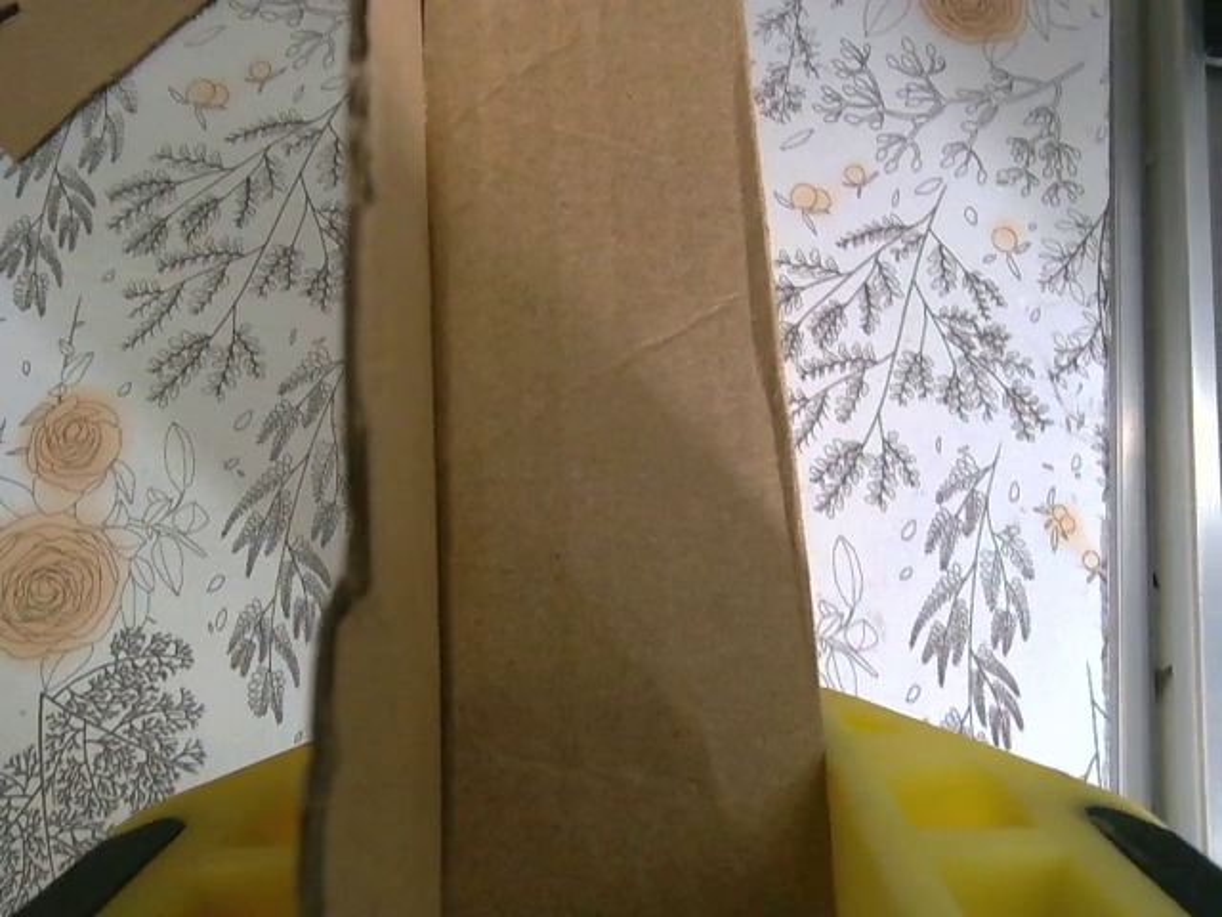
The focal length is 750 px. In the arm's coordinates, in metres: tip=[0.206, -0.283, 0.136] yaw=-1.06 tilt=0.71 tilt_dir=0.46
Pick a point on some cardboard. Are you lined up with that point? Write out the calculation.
Cardboard: pixel (592, 478)
Going straight down, the gripper lands at: (631, 732)
Error right in the image: about -0.005 m
Error up in the image: about 0.027 m
Image right, in the arm's axes = (cos(yaw), sin(yaw)) = (cos(-1.06), sin(-1.06)) = (0.489, -0.872)
Image up, in the arm's axes = (-sin(yaw), cos(yaw)) = (0.872, 0.489)
Move = error right * image right + error up * image up = -0.005 * (0.489, -0.872) + 0.027 * (0.872, 0.489) = (0.021, 0.018) m
Goal = tip + move = (0.206, -0.283) + (0.021, 0.018) = (0.227, -0.265) m
Distance to move = sqrt(0.021^2 + 0.018^2) = 0.028 m
Lined up (within 0.02 m)? 0.028 >= 0.02, so no
